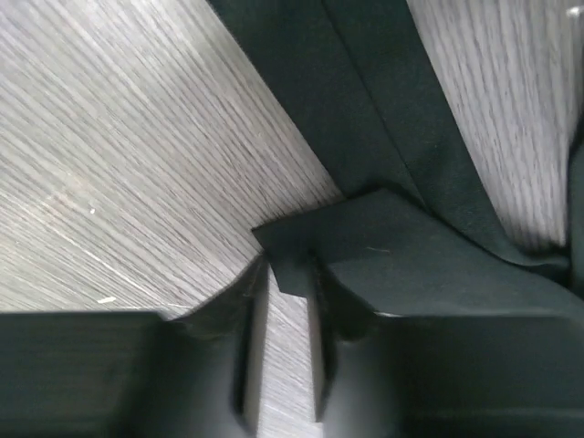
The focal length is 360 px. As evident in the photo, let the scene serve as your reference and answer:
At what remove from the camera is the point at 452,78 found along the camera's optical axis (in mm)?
103

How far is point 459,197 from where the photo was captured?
128 millimetres

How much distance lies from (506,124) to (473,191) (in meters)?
0.03

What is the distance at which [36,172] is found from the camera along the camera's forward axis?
113mm

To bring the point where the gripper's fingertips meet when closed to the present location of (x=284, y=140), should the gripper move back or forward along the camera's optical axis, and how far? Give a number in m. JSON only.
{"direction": "back", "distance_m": 0.037}

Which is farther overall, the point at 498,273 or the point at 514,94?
the point at 498,273

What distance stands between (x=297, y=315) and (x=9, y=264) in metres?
0.13

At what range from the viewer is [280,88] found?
100mm

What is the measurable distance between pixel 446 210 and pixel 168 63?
0.10 metres

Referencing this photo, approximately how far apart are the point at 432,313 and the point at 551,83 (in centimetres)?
10.8

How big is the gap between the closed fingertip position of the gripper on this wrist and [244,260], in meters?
0.02

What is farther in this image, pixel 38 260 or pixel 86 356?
pixel 38 260

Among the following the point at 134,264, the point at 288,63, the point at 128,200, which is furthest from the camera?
the point at 134,264

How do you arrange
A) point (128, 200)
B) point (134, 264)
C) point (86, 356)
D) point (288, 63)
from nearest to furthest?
point (86, 356) < point (288, 63) < point (128, 200) < point (134, 264)

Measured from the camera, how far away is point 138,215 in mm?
129

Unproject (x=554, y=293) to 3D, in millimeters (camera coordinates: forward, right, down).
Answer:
(164, 121, 35)

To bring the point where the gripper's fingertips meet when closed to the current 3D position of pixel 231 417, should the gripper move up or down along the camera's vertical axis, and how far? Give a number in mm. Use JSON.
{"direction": "down", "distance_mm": 20}

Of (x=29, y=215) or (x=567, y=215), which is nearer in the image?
(x=29, y=215)

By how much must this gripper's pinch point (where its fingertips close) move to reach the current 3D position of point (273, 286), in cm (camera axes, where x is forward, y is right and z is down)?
(1.4, -0.6, 1.3)

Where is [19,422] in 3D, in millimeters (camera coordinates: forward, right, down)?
(29, -23, 17)

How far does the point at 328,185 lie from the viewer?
0.414 ft

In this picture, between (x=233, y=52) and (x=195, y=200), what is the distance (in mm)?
53

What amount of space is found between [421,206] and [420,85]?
0.04 meters

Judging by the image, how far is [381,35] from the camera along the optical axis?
0.09 m

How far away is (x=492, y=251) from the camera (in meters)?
0.14

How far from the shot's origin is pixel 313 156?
0.387ft

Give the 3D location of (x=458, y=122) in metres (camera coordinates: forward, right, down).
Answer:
(0.113, 0.053, -0.031)
